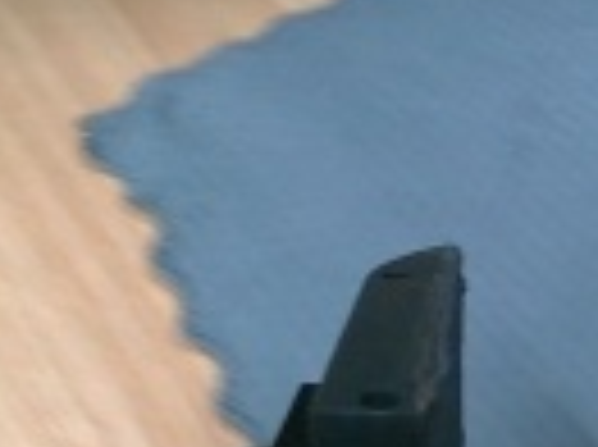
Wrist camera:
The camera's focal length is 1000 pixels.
Order the point at column 34, row 221 and the point at column 422, row 431 by distance to the camera: which is closest? Answer: The point at column 422, row 431 is closest.
Could you work out the distance between the point at column 422, row 431 and the point at column 125, row 421? Round it. Answer: approx 8 cm
Let me know the depth of the point at column 390, row 47. Round it. Answer: The depth is 18 cm.
Depth reading at the point at column 435, row 166? Round it. Answer: It's about 16 cm away.
distance camera the point at column 486, row 171
Round it. Answer: Its depth is about 16 cm.
Estimate the camera's range to the point at column 25, row 444. Round it. Answer: Somewhere near 15 cm.
How far apart, point to point, are the point at column 486, row 171 and the point at column 34, row 221? Round it. Answer: Looks like 7 cm.
Camera-to-point at column 125, row 421 range? Round it. Answer: 14 cm or so.
